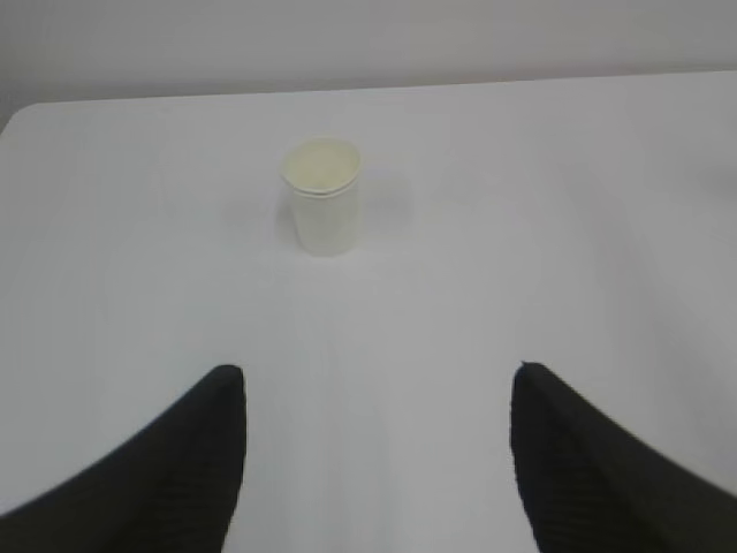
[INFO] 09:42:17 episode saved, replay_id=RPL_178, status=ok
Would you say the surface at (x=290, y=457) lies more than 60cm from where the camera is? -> No.
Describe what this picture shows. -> A small off-white cylindrical object, wider at the top, stands on a plain white surface, with two dark gripper fingers reaching in from the bottom corners.
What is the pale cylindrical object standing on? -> It is standing on a plain white surface.
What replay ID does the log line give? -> The replay ID is RPL_178.
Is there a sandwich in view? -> No, there isn't a sandwich in view.
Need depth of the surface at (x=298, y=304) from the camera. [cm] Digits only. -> 47.6
